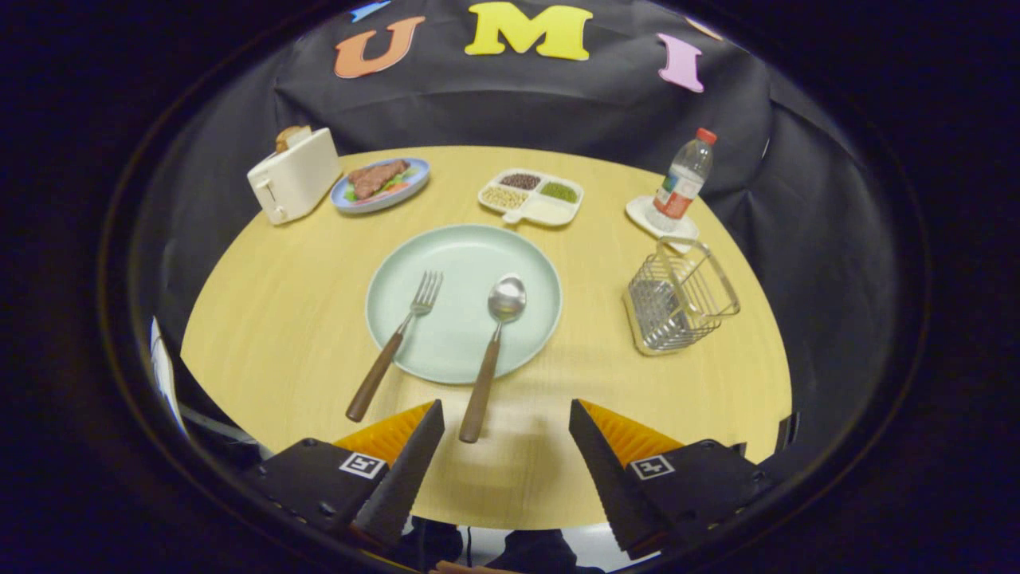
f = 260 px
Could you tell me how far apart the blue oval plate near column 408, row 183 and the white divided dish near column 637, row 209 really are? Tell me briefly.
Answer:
Somewhere around 43.7 centimeters.
